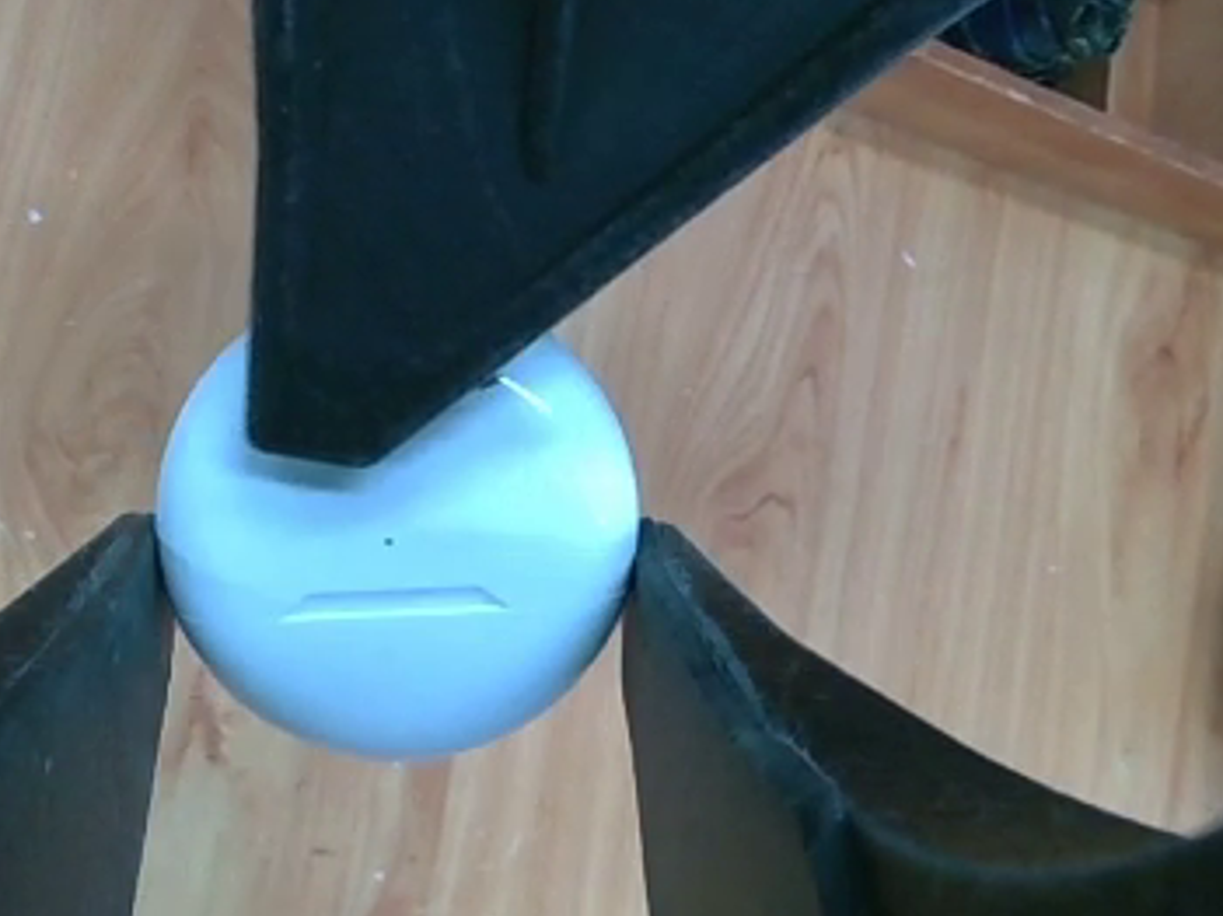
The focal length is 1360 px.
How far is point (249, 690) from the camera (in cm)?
13.6
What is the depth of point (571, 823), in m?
0.37
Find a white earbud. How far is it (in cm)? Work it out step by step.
Location: (403, 610)
Edges: (162, 548), (634, 548)
Span in the image = 634 - 162 = 472 px
Actual span ≈ 4.6 cm
Depth = focal length * actual span / span in the image = 1360 * 4.6 / 472 = 13.3 cm
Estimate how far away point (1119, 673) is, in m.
0.49
